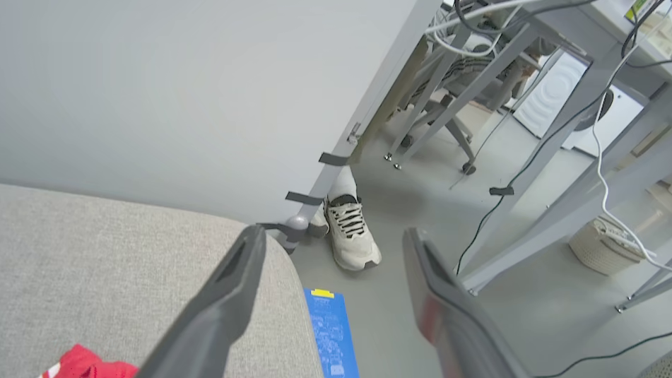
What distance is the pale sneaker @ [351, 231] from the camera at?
around 106.1 cm
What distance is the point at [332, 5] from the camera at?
around 40.7 cm
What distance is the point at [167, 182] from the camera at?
around 52.2 cm
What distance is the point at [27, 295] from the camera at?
around 23.9 cm
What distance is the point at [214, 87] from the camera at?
around 44.2 cm
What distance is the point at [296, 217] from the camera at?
around 64.2 cm
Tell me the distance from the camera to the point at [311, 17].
around 41.2 cm
